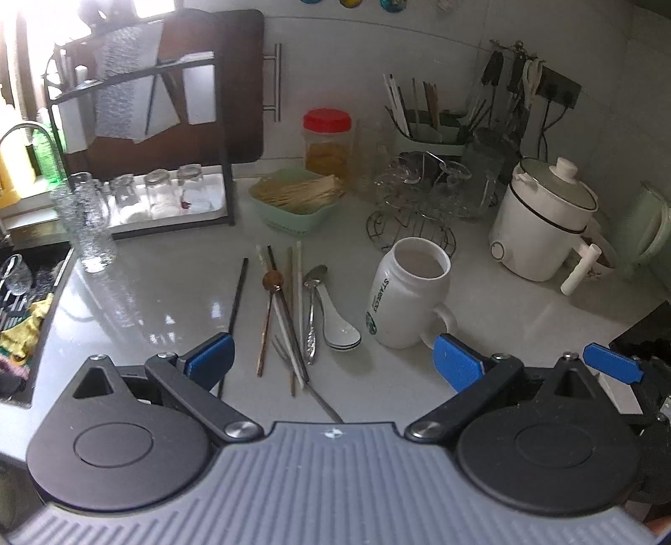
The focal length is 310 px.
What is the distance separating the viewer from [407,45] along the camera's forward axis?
51.9 centimetres

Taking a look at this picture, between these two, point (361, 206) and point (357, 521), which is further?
point (361, 206)

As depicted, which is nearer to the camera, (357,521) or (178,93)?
(357,521)

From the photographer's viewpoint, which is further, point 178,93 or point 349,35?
point 349,35

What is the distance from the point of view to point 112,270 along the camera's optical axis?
1.454ft

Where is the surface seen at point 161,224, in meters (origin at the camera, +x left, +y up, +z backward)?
(0.316, 0.072, -0.511)

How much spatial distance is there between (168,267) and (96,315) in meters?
0.148

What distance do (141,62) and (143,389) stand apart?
0.458 metres

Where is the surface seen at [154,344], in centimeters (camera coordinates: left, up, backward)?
(24.1, -10.7, -36.2)

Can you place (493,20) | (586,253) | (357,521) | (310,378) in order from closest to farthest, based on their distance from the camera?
(357,521)
(310,378)
(586,253)
(493,20)

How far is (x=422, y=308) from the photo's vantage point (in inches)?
13.36

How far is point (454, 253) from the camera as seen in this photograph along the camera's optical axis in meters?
0.549

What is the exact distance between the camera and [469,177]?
0.498 meters

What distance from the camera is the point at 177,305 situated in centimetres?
41.2

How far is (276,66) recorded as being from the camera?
0.484 m

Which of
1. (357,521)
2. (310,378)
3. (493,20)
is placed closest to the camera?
(357,521)

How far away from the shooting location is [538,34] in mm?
499

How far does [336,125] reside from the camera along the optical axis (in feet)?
1.766

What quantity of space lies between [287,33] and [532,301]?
0.664 meters

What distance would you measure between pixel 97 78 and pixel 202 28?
0.180 meters

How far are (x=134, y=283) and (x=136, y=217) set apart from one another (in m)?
0.163

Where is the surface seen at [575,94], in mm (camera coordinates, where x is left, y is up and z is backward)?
(-717, 505, -623)

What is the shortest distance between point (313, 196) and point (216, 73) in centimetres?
25.3
